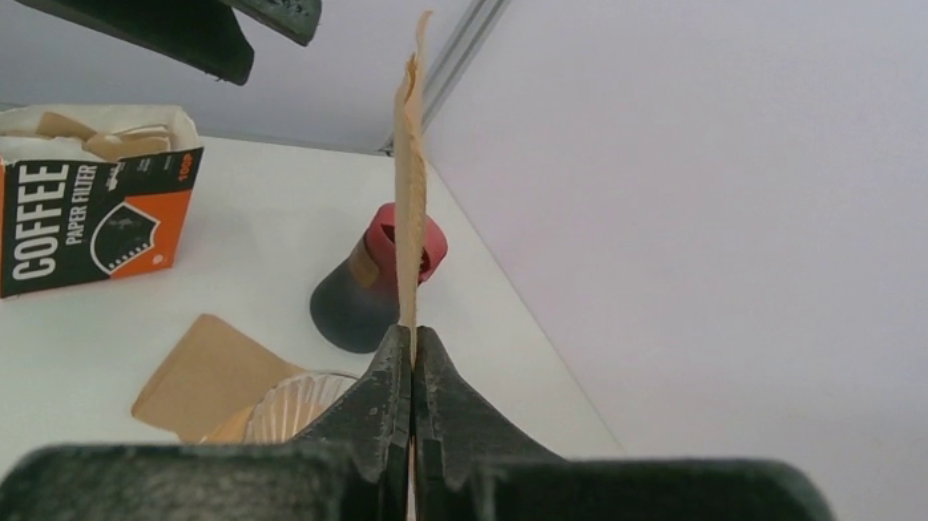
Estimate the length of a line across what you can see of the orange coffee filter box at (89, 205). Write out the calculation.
Real span: about 13.6 cm
Endpoints: (89, 105), (89, 281)
Span in the image = 281 - 105 = 176 px
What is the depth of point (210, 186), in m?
0.609
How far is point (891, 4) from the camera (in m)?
0.479
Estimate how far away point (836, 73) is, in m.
0.509
